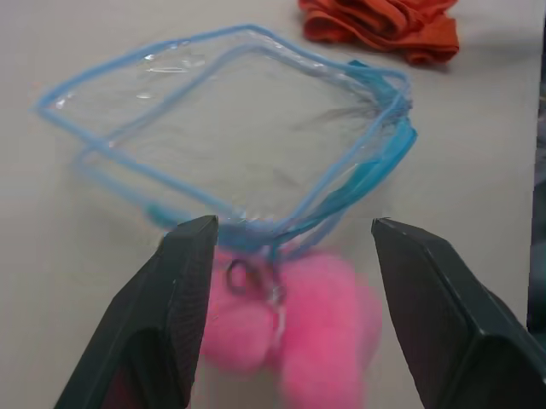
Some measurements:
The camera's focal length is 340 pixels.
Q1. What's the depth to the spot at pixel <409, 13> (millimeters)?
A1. 378 millimeters

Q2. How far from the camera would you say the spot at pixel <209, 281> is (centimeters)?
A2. 8.8 centimeters

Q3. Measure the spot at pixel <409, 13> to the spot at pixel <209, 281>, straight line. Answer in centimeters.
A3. 41.3 centimeters

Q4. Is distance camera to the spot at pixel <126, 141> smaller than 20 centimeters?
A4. No

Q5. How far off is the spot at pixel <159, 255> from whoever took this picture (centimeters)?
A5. 7.2 centimeters

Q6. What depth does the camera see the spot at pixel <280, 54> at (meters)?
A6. 0.334 meters

